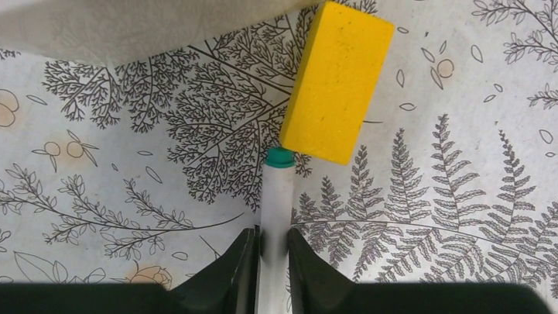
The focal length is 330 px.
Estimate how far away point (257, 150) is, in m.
0.14
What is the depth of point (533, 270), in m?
0.17
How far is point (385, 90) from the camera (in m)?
0.14
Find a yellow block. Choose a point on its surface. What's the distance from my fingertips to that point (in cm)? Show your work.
Where the fingertips would meet: pixel (272, 231), depth ≈ 14.9 cm
Yellow block: pixel (349, 38), depth ≈ 10.8 cm
Ahead = object depth − fingertip depth = 10.8 − 14.9 = -4.1 cm
Right of the fingertips ≈ 2.6 cm
Down from the fingertips ≈ -6.8 cm
Straight-line distance = √(ahead² + right² + down²) = √((-4.1)² + 2.6² + (-6.8)²) = 8.4 cm
